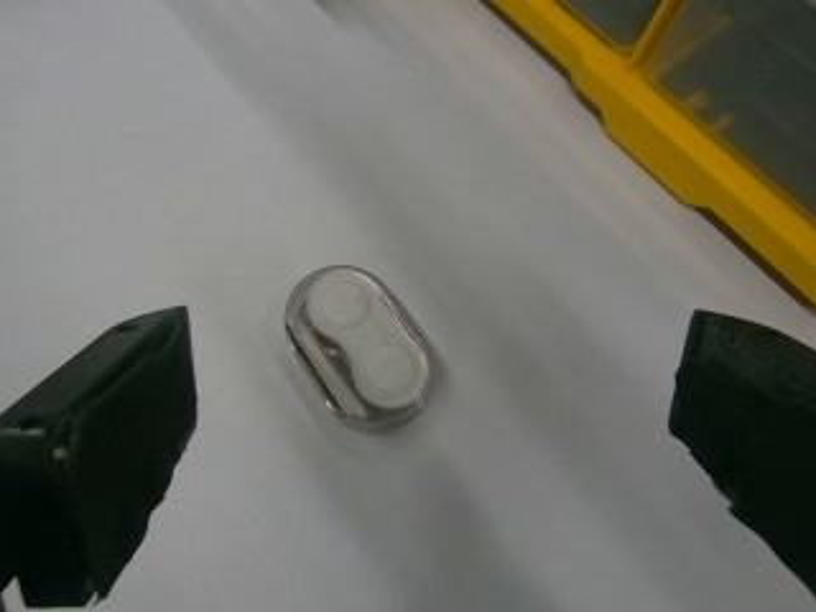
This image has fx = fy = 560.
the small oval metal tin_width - 4.2 centimetres
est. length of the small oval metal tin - 6.3 centimetres
